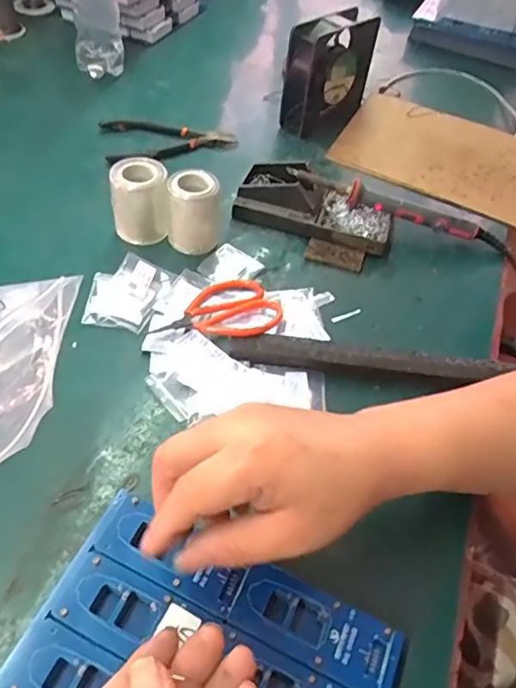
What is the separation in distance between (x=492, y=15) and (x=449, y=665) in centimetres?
91.8

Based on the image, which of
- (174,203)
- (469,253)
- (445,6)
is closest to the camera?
(174,203)

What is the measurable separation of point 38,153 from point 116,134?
92 mm

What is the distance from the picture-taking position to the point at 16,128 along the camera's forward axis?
64.0 cm

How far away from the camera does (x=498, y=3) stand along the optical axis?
841 millimetres

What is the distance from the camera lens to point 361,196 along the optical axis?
54.6cm

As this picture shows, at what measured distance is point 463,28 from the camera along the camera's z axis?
34.41 inches

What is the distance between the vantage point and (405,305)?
512 millimetres

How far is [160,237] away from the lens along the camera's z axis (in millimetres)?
539

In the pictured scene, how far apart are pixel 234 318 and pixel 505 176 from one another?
37.8cm

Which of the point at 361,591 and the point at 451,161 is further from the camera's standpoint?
the point at 451,161

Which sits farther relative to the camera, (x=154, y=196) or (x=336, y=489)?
(x=154, y=196)

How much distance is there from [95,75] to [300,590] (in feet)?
2.271

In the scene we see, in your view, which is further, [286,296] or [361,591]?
[286,296]

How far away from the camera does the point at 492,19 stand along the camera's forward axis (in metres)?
0.865

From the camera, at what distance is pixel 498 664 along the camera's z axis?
440 mm

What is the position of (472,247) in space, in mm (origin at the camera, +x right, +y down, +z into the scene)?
(219, -99, 560)

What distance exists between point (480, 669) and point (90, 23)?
2.675 feet

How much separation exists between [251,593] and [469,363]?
248 mm

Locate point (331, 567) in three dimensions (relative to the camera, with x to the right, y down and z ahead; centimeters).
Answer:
(4.8, 14.5, 36.2)

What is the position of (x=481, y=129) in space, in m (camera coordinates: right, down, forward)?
(0.273, -0.262, 0.666)

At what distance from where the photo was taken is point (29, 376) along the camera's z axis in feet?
1.186

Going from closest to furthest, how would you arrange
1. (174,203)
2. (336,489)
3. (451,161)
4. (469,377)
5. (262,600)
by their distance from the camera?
(336,489) → (262,600) → (469,377) → (174,203) → (451,161)
